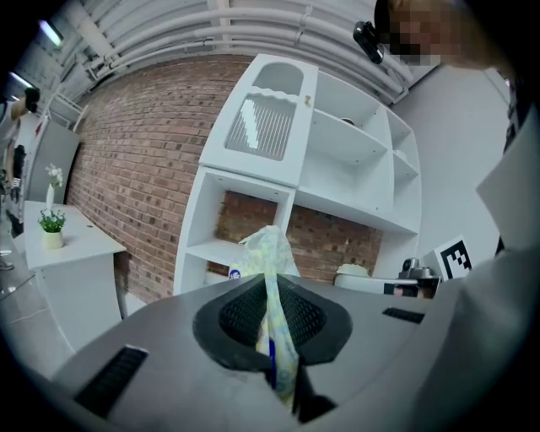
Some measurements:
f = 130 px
What's the z-distance of point <256, 218> from the camera?
Options: 26 inches | 16 inches
26 inches
Which one is more distant from the lens: point <353, 110> or point <202, 120>?
Options: point <202, 120> | point <353, 110>
point <202, 120>
For this photo, is point <363, 152> or point <361, 226> closer to the camera?
Options: point <361, 226> | point <363, 152>
point <363, 152>
